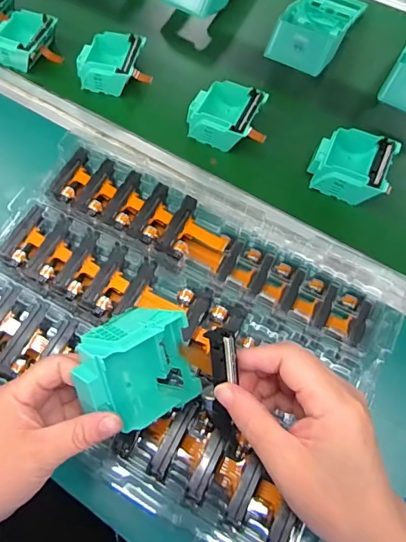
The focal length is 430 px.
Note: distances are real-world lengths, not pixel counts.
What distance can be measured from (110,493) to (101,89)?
465mm

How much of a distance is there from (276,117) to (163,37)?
21.1cm

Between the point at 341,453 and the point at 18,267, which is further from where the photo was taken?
the point at 18,267

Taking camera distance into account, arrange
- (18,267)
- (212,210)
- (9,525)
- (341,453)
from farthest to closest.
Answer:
(9,525) → (212,210) → (18,267) → (341,453)

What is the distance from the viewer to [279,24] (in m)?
0.55

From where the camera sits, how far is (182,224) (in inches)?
16.97

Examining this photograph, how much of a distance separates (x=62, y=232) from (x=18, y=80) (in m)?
0.28

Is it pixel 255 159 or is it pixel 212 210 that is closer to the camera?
pixel 212 210

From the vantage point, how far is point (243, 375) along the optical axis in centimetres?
28.9

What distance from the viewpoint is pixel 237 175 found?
1.790 ft

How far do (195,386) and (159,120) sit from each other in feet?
1.26

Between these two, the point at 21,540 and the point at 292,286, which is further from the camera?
the point at 21,540

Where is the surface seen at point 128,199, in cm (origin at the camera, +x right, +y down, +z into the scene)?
(-7.7, -7.4, 44.2)

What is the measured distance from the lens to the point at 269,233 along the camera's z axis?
43.5 cm

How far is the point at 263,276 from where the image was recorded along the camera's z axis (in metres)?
0.43

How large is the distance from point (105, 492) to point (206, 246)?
24.1 cm

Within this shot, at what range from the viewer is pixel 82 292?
0.40m

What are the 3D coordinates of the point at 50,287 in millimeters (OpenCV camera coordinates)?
(-144, 15, 402)

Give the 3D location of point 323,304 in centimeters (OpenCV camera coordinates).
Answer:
(11.4, 3.1, 42.6)

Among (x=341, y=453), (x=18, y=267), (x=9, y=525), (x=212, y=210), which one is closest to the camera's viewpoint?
(x=341, y=453)

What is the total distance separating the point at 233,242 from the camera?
0.44 metres

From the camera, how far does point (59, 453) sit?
0.903 ft

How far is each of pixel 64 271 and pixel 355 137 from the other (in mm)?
357
